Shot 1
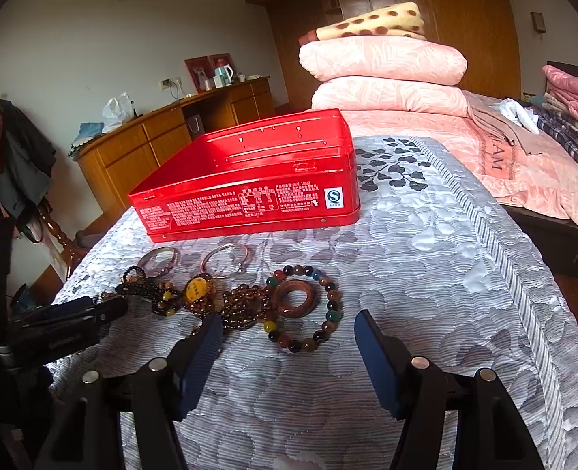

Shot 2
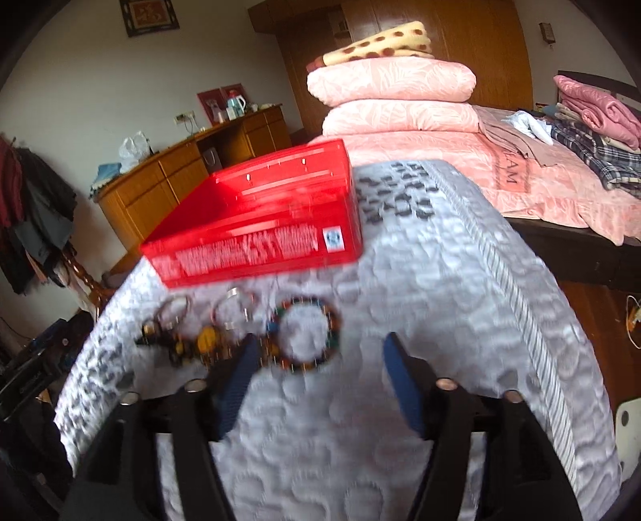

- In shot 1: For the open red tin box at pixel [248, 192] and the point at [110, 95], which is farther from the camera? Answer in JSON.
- {"answer": "point at [110, 95]"}
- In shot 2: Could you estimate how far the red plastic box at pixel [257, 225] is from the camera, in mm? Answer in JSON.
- {"answer_mm": 202}
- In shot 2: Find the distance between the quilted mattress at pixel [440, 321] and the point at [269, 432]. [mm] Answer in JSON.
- {"answer_mm": 135}
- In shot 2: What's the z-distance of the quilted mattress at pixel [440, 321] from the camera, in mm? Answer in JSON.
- {"answer_mm": 156}
